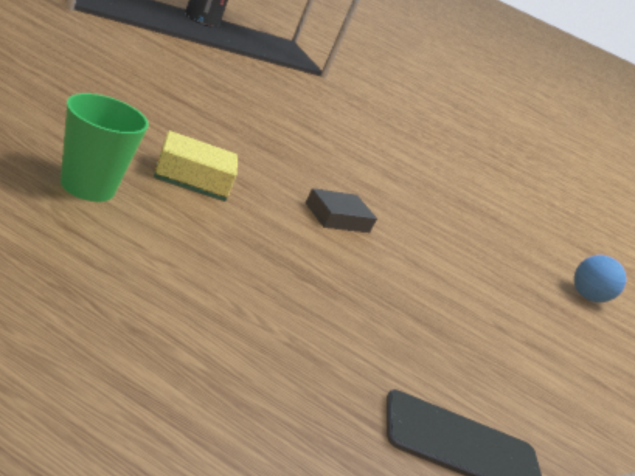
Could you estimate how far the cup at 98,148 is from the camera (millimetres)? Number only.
680
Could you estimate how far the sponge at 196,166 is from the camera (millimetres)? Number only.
814
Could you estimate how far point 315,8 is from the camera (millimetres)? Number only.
2066
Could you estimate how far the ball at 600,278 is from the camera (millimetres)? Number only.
1001
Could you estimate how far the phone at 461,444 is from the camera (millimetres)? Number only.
624
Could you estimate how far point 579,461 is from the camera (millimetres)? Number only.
693
